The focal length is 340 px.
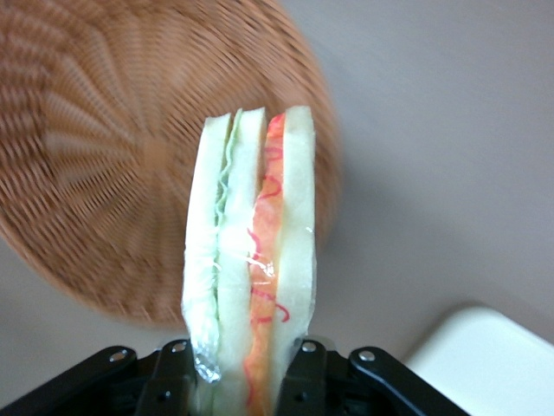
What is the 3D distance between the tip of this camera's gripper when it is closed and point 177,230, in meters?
0.171

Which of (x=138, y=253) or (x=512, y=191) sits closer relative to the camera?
(x=512, y=191)

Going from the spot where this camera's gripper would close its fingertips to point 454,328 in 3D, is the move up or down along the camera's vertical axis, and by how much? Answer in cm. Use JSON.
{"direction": "down", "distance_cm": 5.9}

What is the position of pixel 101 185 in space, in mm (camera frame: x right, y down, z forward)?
(-160, -25, 301)

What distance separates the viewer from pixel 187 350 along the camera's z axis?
0.116m

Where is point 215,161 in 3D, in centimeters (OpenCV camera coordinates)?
(-2.5, -2.0, 13.0)

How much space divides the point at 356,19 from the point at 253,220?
211 mm

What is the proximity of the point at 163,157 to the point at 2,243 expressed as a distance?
0.213 metres

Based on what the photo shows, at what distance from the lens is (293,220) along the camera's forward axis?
0.391 ft

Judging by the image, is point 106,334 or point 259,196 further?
point 106,334

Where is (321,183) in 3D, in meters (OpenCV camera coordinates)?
(0.029, -0.020, 0.234)

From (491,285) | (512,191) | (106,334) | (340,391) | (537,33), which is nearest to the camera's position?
(340,391)

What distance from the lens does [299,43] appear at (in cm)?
20.8

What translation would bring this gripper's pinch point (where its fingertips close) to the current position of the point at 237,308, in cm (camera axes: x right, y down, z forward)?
(-0.2, -2.1, -5.4)

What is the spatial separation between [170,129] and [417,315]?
11.21 inches

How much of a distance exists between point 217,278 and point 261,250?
0.018m

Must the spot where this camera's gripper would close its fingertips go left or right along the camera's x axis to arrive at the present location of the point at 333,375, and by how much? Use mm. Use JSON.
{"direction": "right", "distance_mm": 29}

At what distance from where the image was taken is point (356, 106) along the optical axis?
0.271 meters

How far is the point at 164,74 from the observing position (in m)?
0.266

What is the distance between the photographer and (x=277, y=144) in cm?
13.5

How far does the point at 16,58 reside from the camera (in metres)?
0.253

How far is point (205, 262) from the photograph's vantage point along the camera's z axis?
11.6cm

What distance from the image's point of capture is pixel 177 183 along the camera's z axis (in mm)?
293

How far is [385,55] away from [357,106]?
4.2cm

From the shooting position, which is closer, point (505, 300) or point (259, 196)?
point (259, 196)

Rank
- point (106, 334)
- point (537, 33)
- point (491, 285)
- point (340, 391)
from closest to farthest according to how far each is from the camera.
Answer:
point (340, 391), point (537, 33), point (491, 285), point (106, 334)

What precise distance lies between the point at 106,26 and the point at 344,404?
296 mm
